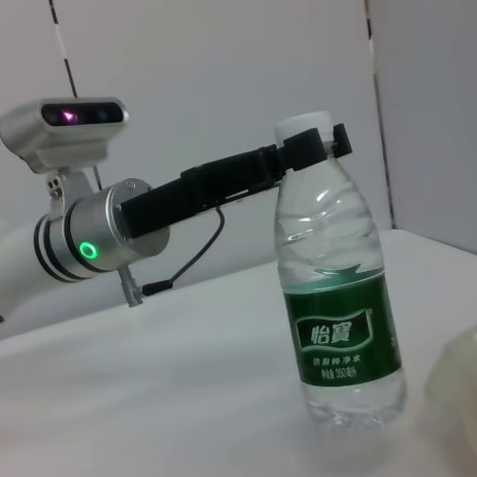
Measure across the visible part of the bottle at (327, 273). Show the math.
True size ≈ 6.1 cm
Edge pixels: (280, 282), (383, 263)
Apparent size = sqrt((383 - 280)^2 + (282 - 263)^2) = 105 px
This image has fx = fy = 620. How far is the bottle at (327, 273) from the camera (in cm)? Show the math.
Distance = focal length * true size / apparent size = 620 * 6.1 / 105 = 36.0 cm
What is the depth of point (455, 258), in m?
0.782
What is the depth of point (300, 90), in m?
0.874
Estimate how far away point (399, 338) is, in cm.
61.0
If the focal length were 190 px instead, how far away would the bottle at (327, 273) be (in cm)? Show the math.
Distance = focal length * true size / apparent size = 190 * 6.1 / 105 = 11.0 cm
